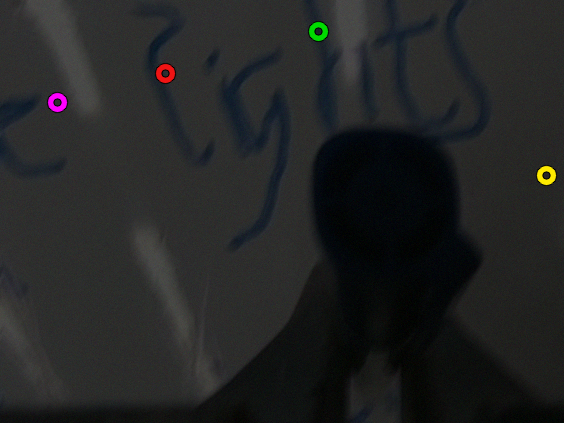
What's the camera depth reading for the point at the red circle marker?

20 cm

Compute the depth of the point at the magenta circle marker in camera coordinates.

21 cm

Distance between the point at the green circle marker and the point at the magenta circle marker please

8 cm

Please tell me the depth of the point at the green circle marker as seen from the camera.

19 cm

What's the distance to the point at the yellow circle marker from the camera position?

19 cm

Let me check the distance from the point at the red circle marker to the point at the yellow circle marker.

11 cm

